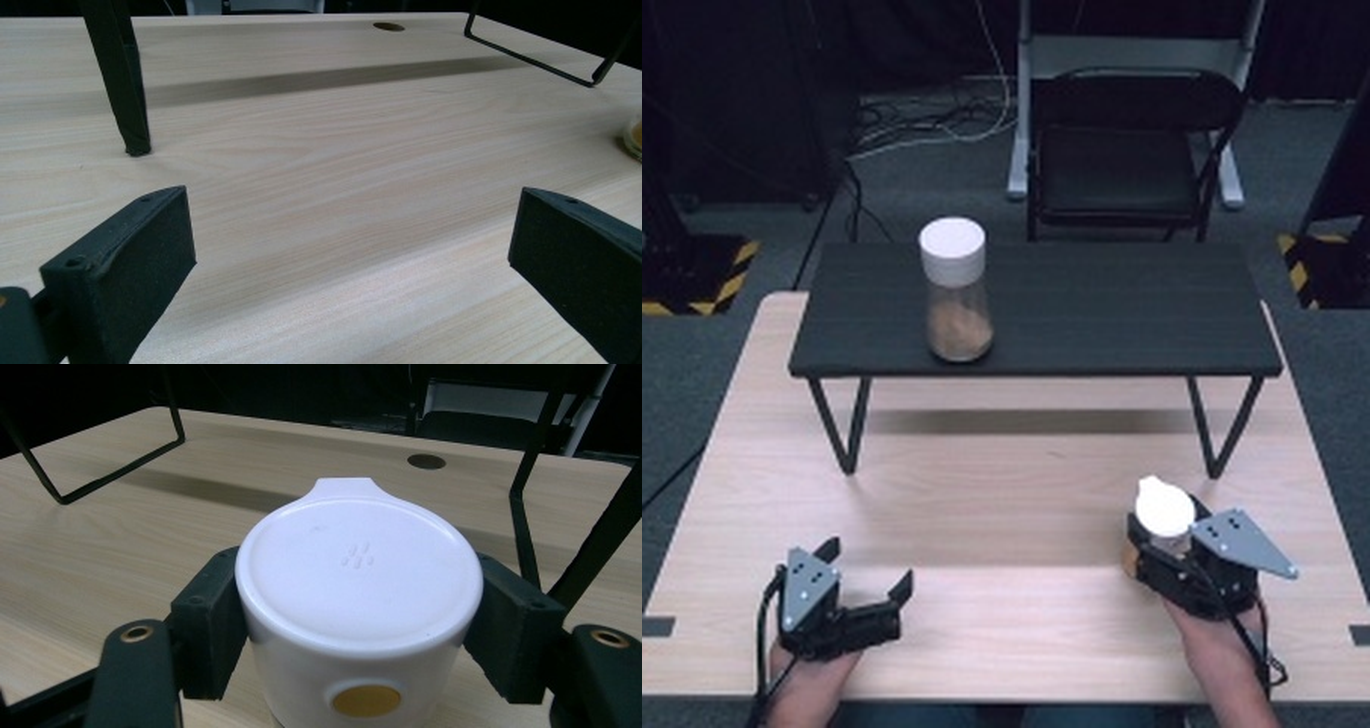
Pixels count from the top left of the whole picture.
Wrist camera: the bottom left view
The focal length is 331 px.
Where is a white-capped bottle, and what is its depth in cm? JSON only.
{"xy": [359, 615], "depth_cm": 6.6}
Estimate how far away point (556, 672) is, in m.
0.067
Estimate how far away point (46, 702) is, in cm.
6.0
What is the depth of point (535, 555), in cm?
31.7
